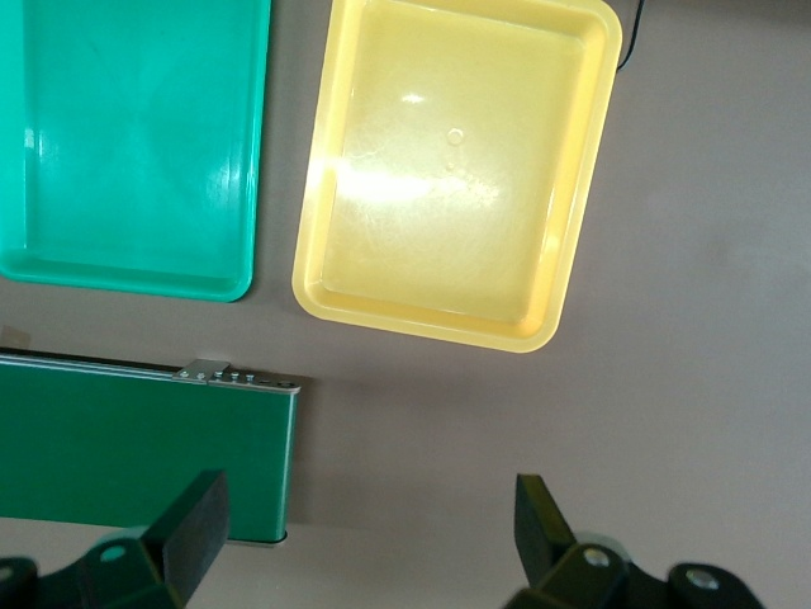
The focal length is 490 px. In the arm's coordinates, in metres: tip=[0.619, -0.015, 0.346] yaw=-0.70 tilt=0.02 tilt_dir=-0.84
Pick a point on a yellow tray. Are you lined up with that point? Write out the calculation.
Yellow tray: at (456, 165)
Spot straight below the gripper: (388, 328)
Offset right in the picture: about 0.070 m
Offset up in the picture: about 0.159 m
Picture right, in the arm's axes = (cos(yaw), sin(yaw)) = (cos(-0.70), sin(-0.70)) = (0.765, -0.644)
Picture up, in the arm's axes = (-sin(yaw), cos(yaw)) = (0.644, 0.765)
Move = offset right * picture right + offset up * picture up = 0.070 * (0.765, -0.644) + 0.159 * (0.644, 0.765) = (0.156, 0.077) m
New position = tip + move = (0.619, -0.015) + (0.156, 0.077) = (0.775, 0.062) m
Distance to move = sqrt(0.156^2 + 0.077^2) = 0.174 m
Lined up (within 0.02 m)? 0.174 >= 0.02, so no
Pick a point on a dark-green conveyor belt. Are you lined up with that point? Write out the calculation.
Dark-green conveyor belt: at (138, 445)
Spot straight below the gripper: (388, 328)
Offset right in the picture: about -0.232 m
Offset up in the picture: about -0.100 m
Picture right, in the arm's axes = (cos(yaw), sin(yaw)) = (cos(-0.70), sin(-0.70)) = (0.765, -0.644)
Picture up, in the arm's axes = (-sin(yaw), cos(yaw)) = (0.644, 0.765)
Move = offset right * picture right + offset up * picture up = -0.232 * (0.765, -0.644) + (-0.100) * (0.644, 0.765) = (-0.242, 0.073) m
New position = tip + move = (0.619, -0.015) + (-0.242, 0.073) = (0.377, 0.058) m
Distance to move = sqrt((-0.242)^2 + 0.073^2) = 0.253 m
Lined up (within 0.02 m)? 0.253 >= 0.02, so no
